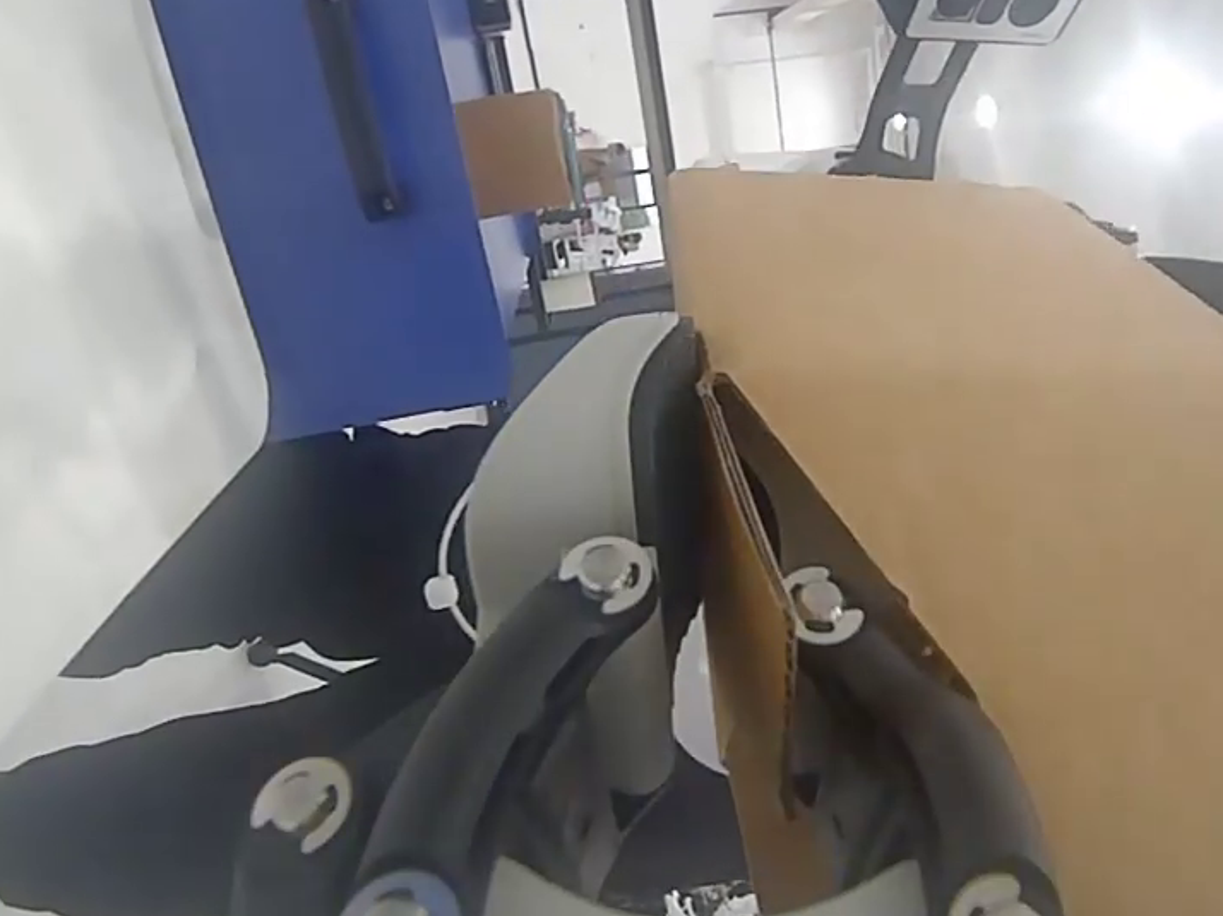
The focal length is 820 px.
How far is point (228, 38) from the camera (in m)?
0.46
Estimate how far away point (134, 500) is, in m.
0.36
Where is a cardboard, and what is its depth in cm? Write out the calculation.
Pixel: (511, 134)
Edge pixels: (506, 92), (523, 211)
Apparent size = √((523 − 506)² + (211 − 92)²) = 120 px
True size ≈ 8.4 cm
Distance = focal length × true size ÷ apparent size = 820 × 8.4 ÷ 120 = 57.4 cm
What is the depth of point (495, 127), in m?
0.58
